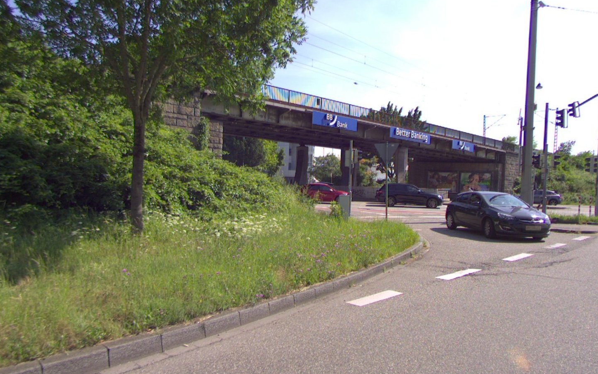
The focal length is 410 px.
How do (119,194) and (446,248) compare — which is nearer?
(119,194)

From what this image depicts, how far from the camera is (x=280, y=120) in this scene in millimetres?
28498

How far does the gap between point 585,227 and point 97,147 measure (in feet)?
60.5

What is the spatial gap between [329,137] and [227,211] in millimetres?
27320

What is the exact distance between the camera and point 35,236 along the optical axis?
666cm

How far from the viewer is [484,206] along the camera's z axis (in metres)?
14.2

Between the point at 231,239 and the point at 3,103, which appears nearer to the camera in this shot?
the point at 231,239

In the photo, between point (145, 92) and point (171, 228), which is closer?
point (145, 92)

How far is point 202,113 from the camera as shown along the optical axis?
24527 millimetres

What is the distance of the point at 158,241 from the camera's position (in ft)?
25.8

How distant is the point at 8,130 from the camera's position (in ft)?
31.9

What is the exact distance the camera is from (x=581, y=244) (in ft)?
39.9

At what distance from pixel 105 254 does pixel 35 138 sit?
17.5ft

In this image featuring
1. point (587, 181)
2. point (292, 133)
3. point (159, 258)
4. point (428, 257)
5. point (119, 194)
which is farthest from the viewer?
point (587, 181)

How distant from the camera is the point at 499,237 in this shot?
13.6 metres

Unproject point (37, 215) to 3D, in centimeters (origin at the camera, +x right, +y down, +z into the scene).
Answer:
(-519, 54, 786)

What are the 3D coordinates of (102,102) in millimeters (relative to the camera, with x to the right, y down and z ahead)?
(-4599, -1913, 9414)

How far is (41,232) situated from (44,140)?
417 cm

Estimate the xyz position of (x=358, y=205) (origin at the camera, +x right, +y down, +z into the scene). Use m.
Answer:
(4.26, 1.27, 30.16)

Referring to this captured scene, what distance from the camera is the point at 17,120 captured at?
10210mm

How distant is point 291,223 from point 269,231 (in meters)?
1.24

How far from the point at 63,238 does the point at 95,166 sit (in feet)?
11.5

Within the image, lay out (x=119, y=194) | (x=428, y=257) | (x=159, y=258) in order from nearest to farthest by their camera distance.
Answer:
(x=159, y=258), (x=119, y=194), (x=428, y=257)
